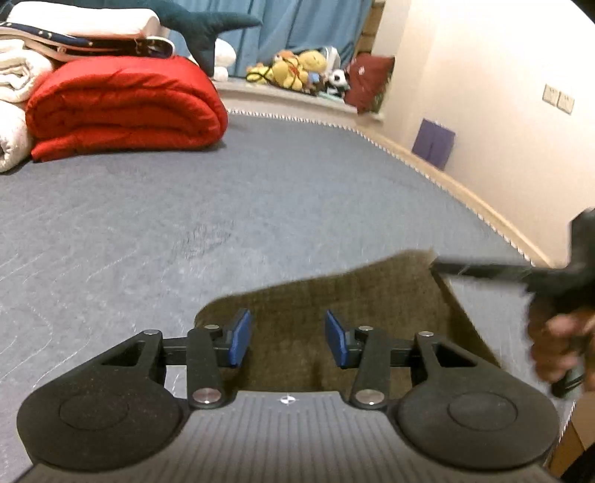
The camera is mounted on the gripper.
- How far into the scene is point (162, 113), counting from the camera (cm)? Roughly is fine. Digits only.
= 59
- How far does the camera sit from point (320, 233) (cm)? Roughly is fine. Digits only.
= 49
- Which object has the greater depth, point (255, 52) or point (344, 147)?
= point (255, 52)
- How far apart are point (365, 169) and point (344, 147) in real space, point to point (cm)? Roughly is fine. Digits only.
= 24
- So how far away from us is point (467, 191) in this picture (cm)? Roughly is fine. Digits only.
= 91
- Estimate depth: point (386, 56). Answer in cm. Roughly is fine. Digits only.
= 118
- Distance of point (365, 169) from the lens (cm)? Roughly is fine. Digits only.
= 89
